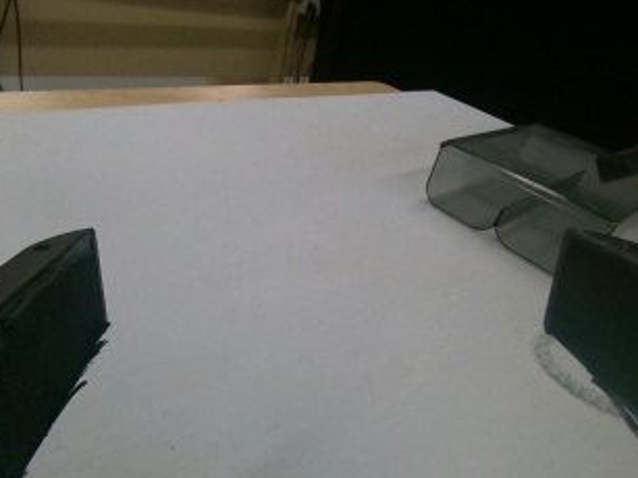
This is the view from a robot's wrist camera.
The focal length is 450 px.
> What's the depth to the surface at (628, 161)? Answer in cm.
42.4
> Estimate how far from the lens the surface at (154, 19) is. Answer in cm.
144.8
> How far does the camera sit from the surface at (17, 433)? Answer in cm.
6.0
> distance camera the surface at (156, 410)
Answer in cm.
15.5
> Report the depth value at the surface at (551, 100). Answer in cm.
105.3
> Check whether the distance from the camera to the surface at (429, 298) exceeds 40 centimeters. True or false?
False
